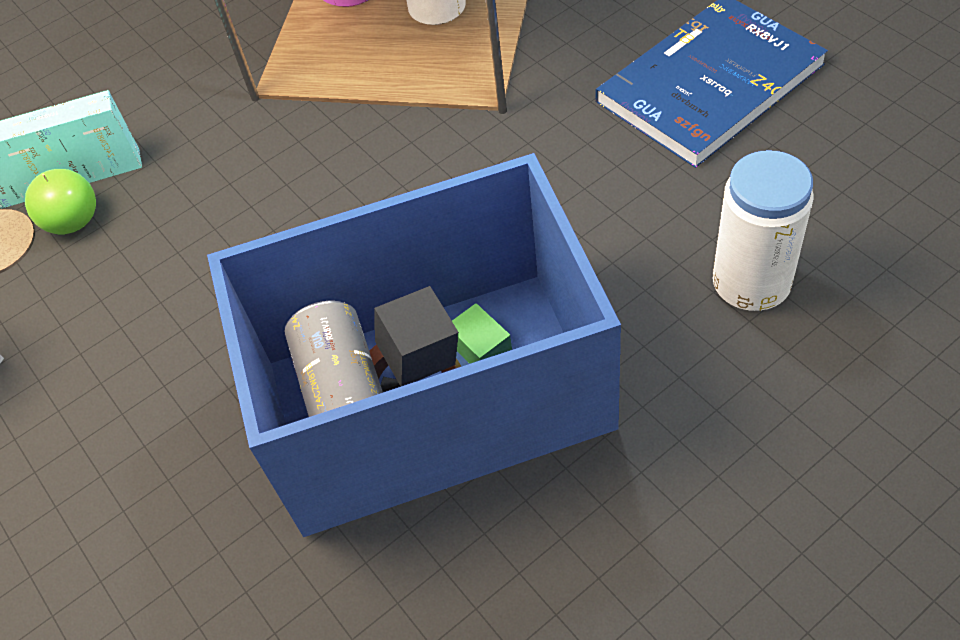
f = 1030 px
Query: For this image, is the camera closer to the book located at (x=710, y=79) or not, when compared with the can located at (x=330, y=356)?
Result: No.
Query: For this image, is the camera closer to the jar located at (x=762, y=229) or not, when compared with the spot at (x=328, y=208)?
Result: Yes.
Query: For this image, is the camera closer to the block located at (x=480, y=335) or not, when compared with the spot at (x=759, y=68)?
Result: Yes.
